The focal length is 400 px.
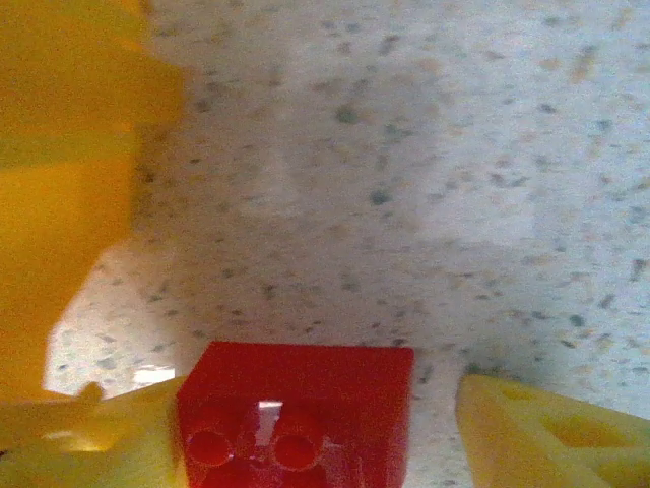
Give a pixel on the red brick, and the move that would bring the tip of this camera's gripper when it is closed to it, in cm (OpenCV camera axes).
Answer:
(297, 408), offset (-0.7, -0.4, -1.7)

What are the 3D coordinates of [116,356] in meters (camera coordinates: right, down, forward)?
(-0.051, 0.026, 0.097)

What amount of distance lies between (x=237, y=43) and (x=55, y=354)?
86mm

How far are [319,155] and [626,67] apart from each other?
0.058 meters

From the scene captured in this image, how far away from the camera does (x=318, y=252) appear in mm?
85

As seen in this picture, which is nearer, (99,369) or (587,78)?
(587,78)

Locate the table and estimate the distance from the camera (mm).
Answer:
(406,153), 78 mm

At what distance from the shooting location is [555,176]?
7.7 cm

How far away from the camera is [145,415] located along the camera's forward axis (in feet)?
0.231

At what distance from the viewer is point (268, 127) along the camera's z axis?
3.09 inches

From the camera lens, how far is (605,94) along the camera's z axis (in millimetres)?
72

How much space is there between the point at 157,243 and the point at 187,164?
0.75 inches

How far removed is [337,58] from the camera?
0.242 feet

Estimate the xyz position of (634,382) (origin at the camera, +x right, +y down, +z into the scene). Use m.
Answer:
(0.069, 0.030, 0.088)

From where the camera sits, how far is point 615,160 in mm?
75

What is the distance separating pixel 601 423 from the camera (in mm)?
67

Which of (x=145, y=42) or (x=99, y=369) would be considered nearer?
(x=145, y=42)

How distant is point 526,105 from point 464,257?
3.1cm
